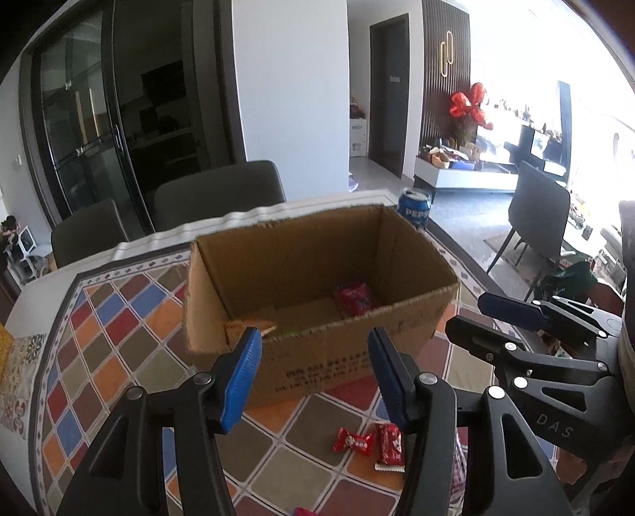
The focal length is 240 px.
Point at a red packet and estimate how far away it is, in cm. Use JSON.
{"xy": [355, 298], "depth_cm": 31.5}
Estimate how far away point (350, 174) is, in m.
2.119
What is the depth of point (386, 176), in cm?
273.3
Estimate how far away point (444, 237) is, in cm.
48.4
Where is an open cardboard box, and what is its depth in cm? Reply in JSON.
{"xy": [333, 357], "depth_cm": 19.5}
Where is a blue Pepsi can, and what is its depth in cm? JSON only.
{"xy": [413, 212], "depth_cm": 40.3}
